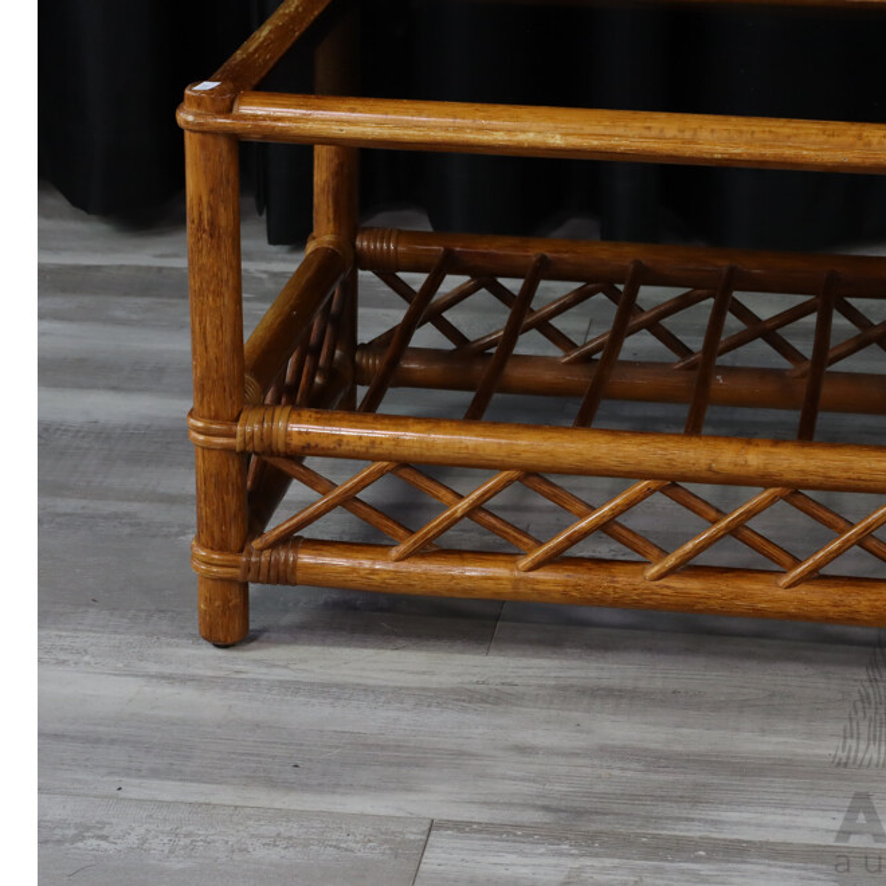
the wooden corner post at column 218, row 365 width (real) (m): 0.04
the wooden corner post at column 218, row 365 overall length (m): 0.43
